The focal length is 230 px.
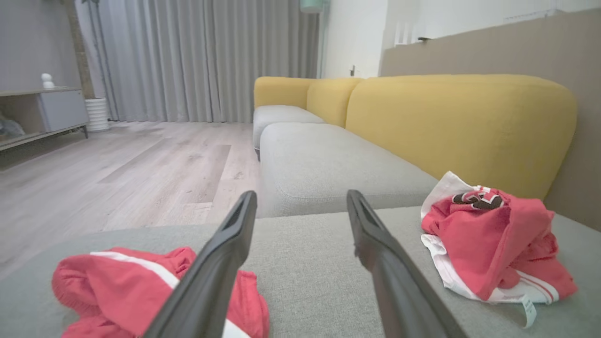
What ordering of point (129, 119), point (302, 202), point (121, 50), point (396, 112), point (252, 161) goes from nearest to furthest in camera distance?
1. point (302, 202)
2. point (396, 112)
3. point (252, 161)
4. point (121, 50)
5. point (129, 119)

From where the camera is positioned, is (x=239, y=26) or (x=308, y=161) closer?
(x=308, y=161)

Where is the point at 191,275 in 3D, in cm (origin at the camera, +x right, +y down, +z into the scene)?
(-3.0, 2.6, 6.2)

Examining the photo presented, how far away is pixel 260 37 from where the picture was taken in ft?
10.35

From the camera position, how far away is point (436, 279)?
0.945 ft

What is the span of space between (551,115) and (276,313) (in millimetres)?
857

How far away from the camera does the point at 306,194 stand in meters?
0.62

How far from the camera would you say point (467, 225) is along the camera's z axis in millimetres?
301

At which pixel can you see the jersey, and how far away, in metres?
(492, 240), 0.268 metres

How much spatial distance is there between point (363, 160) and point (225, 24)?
10.608ft

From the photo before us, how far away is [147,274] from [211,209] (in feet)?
3.23

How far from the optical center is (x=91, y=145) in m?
2.03

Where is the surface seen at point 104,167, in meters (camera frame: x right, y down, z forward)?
(-1.375, -0.083, 1.561)

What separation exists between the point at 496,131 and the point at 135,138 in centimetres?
285.7

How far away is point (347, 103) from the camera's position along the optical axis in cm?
163.9

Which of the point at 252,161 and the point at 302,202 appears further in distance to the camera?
the point at 252,161

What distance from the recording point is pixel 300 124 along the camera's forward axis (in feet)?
4.69

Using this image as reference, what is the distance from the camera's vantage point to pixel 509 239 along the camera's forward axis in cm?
24.5
